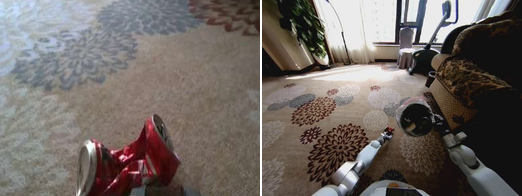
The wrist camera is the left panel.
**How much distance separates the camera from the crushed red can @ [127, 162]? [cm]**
The camera is 23.4 centimetres from the crushed red can @ [127, 162].

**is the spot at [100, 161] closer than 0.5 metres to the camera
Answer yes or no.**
yes

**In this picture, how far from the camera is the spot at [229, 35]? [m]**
I'd say 0.533 metres.

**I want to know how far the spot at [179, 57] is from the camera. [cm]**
It's roughly 46.9 centimetres from the lens.

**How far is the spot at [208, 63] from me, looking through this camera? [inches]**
I'd estimate 17.1 inches.

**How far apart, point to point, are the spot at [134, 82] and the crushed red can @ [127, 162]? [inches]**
Looks like 7.6 inches.

